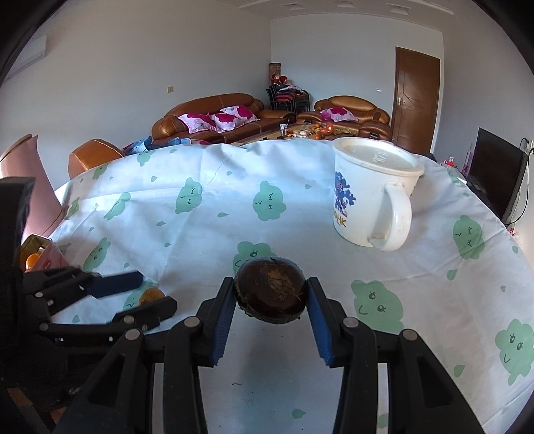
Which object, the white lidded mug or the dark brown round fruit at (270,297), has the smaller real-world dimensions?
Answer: The dark brown round fruit
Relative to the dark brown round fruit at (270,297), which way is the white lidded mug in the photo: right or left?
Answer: Right
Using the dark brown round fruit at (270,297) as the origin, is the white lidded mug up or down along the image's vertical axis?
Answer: Up
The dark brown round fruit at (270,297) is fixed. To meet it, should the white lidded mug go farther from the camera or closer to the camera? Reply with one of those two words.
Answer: Closer
